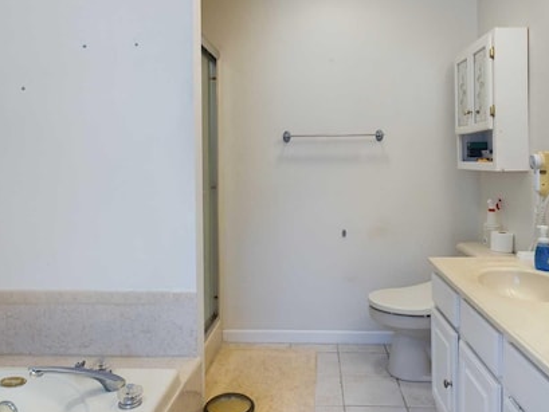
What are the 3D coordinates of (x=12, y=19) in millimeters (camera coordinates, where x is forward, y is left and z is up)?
(1563, 1028, 741)

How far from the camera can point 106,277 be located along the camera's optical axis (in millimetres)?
1651

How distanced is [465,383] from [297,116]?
175cm

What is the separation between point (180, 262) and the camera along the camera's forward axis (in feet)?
5.29

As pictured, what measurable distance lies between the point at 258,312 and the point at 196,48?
1813mm

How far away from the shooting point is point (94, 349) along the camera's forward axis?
1664 millimetres

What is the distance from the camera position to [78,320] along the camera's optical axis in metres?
1.66

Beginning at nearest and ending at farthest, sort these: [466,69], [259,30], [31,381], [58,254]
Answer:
1. [31,381]
2. [58,254]
3. [466,69]
4. [259,30]

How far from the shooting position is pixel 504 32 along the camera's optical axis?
183 centimetres

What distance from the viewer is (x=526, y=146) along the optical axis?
1.87 m

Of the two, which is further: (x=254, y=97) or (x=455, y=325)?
(x=254, y=97)

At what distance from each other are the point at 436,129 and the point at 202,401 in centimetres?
203

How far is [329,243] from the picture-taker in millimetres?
2670

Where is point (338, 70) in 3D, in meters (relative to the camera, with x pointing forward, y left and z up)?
(2.53, -0.43, 0.90)

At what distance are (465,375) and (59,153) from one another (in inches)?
68.5

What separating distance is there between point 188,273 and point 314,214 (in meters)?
1.22

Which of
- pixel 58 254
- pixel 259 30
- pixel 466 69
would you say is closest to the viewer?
pixel 58 254

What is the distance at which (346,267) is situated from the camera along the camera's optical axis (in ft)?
8.79

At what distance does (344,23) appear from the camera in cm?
250

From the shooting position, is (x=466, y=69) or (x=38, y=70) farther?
(x=466, y=69)

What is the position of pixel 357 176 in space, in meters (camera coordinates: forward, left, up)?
(2.60, -0.55, 0.20)

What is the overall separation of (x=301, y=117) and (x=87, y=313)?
5.40 feet

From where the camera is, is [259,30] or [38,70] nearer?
[38,70]
